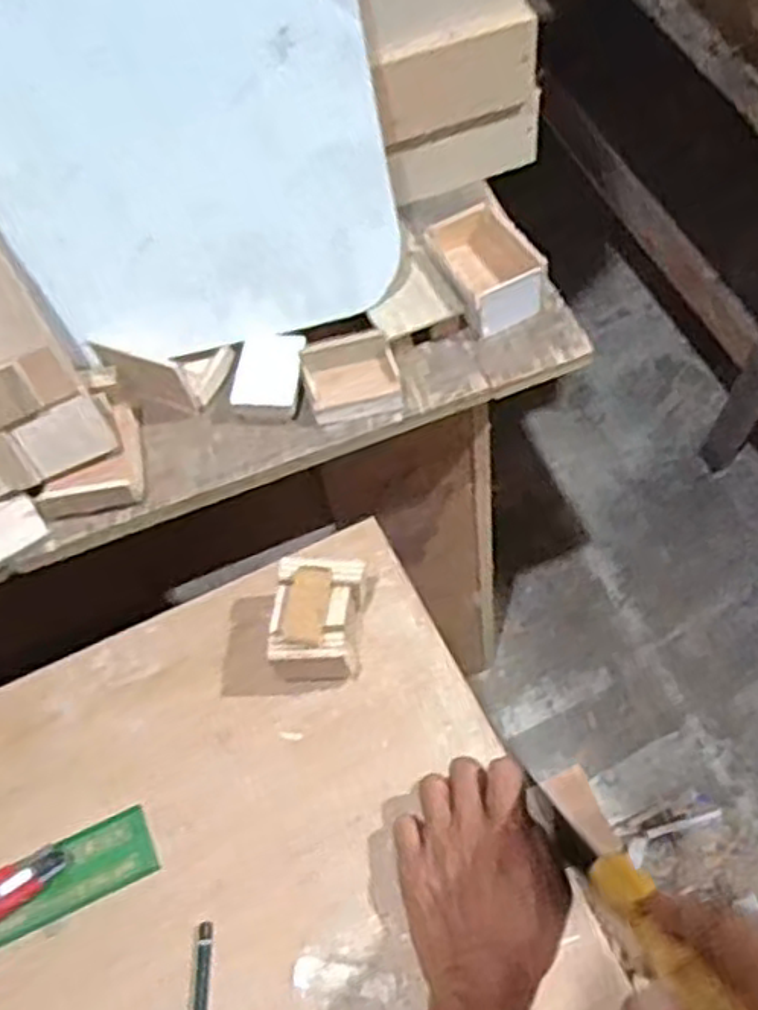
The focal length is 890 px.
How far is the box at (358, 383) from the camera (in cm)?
69.4
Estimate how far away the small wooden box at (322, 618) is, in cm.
60.5
